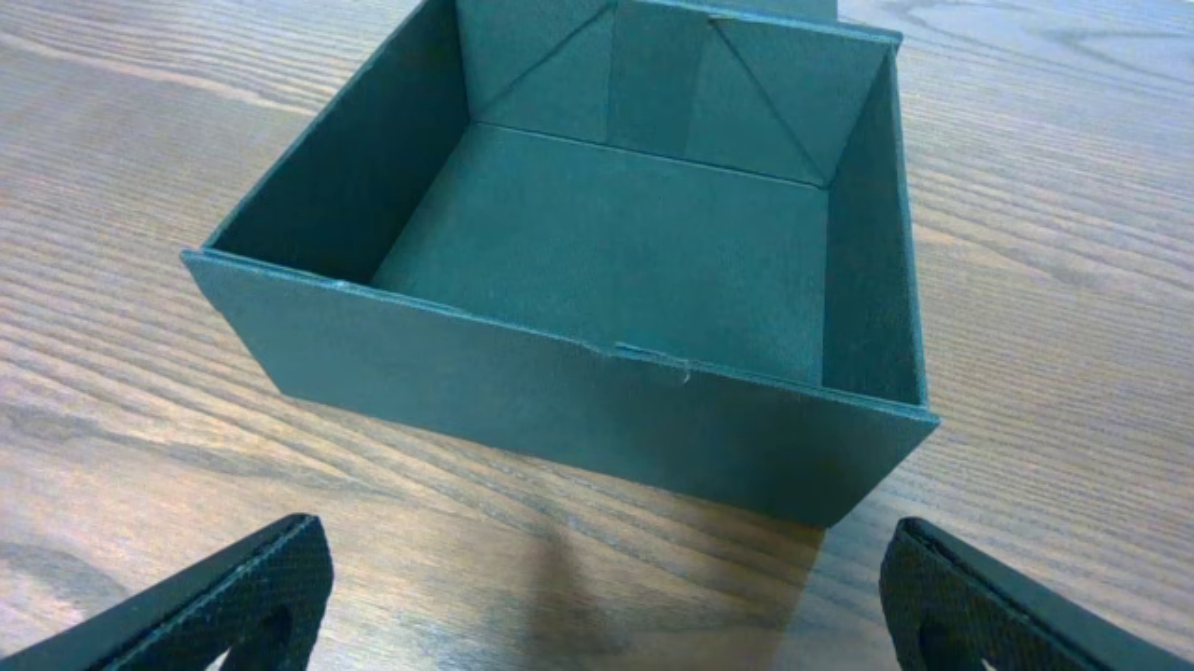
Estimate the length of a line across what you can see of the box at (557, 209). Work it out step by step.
True size ≈ 19.4 cm
Edge pixels: (293, 147), (914, 293)
Size in the image = √((914 - 293)² + (293 - 147)²) = 638 px
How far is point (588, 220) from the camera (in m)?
0.286
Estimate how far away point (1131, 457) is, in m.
0.226
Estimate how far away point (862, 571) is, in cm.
19.9
